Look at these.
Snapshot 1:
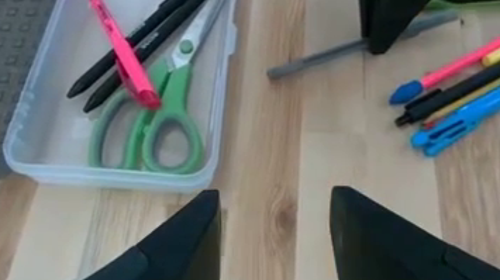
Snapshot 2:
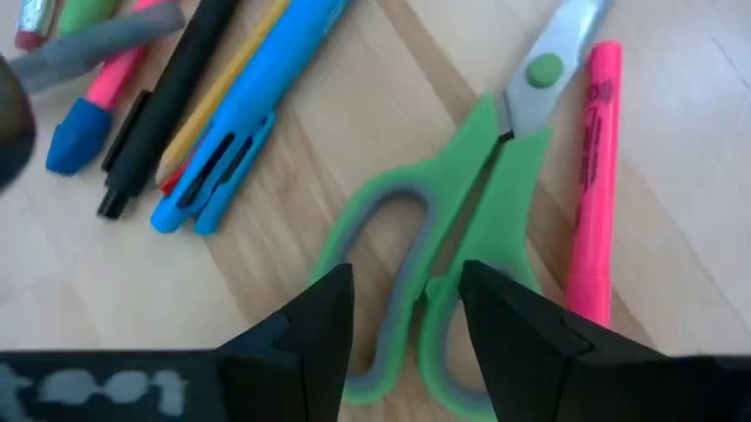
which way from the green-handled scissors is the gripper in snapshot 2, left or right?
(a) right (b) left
(b)
